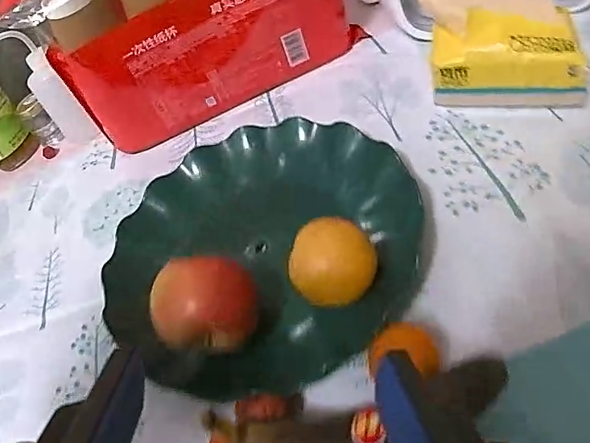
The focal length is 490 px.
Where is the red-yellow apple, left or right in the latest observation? Left.
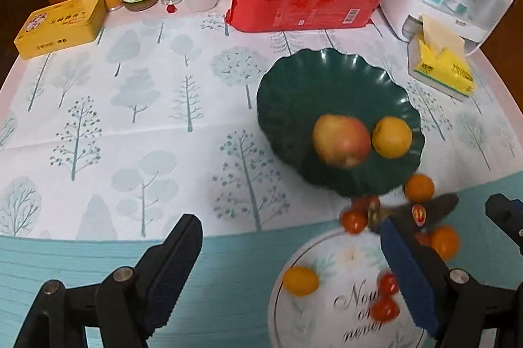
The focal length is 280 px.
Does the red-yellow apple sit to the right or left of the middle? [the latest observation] Right.
